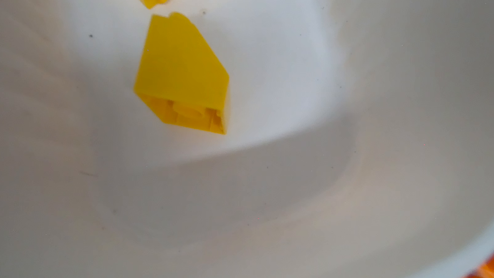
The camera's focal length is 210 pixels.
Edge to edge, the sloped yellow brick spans three centimetres.
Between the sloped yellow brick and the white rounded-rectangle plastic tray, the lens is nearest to the sloped yellow brick.
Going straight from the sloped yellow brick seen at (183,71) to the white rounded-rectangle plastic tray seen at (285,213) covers seven centimetres.
